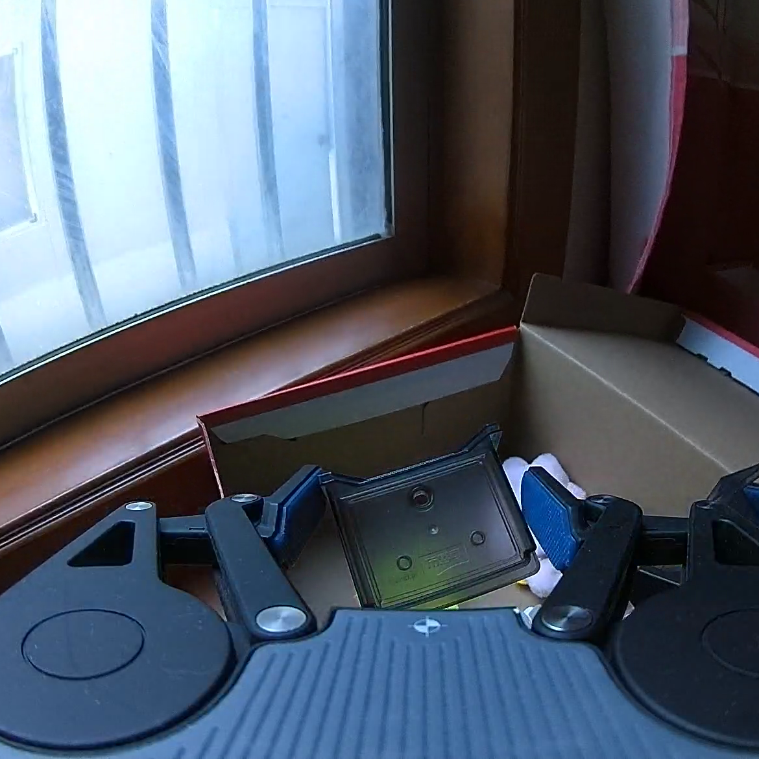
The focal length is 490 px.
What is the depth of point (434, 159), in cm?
47.1
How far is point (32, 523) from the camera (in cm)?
20.9
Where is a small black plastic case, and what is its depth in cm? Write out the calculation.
Location: (435, 532)
Opposite edges: (344, 552), (515, 499)
Apparent size = sqrt((515 - 344)**2 + (552 - 499)**2) = 179 px
Real size ~ 5.0 cm
Depth = focal length * real size / apparent size = 490 * 5.0 / 179 = 13.7 cm
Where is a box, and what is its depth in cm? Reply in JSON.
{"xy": [594, 382], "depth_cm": 30.8}
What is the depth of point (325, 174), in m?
0.481
